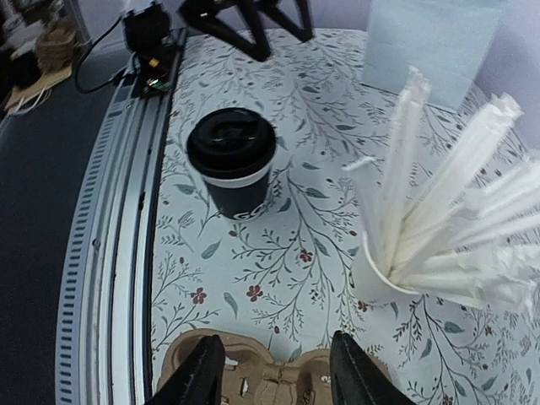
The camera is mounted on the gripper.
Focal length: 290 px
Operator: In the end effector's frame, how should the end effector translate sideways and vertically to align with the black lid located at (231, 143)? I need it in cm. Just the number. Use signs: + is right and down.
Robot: -3.6, -2.6
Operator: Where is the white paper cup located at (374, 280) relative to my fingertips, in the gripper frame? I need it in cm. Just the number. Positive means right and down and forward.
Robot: 8.7, 7.3, 11.6
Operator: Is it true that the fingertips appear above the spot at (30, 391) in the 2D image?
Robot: yes
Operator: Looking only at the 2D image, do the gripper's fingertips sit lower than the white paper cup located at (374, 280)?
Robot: yes
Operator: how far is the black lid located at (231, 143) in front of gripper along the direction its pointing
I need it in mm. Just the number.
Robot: 188
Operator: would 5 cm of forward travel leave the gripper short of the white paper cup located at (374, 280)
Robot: yes
